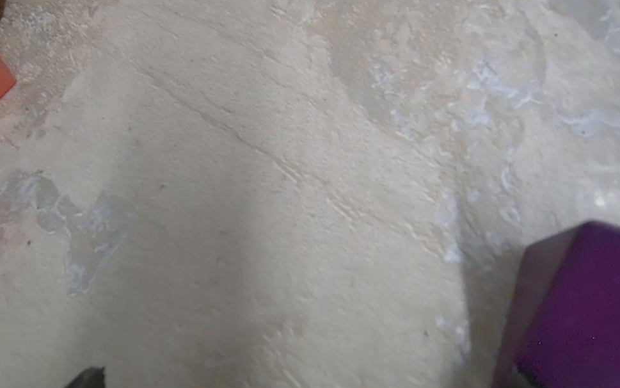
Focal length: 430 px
> Distance of the point at (x=409, y=255) from the lens, in m? Roughly is fine.
~0.12 m.
> I'd like the distance from the camera to the point at (x=292, y=80). Give it in m. Roughly is fine.
~0.14 m.
> distance the point at (x=425, y=114) and the point at (x=409, y=255)
Give it in m. Roughly is fine.
~0.04 m.
> Report the depth value at the point at (x=574, y=210). Give it in m. Roughly is fine.
~0.11 m.
> I'd like the distance from the camera to the point at (x=118, y=251). Give it in m. Roughly is fine.
~0.14 m.
> How far does the point at (x=425, y=114) lie from the point of view of this shot, in m? Roughly is fine.
~0.13 m.
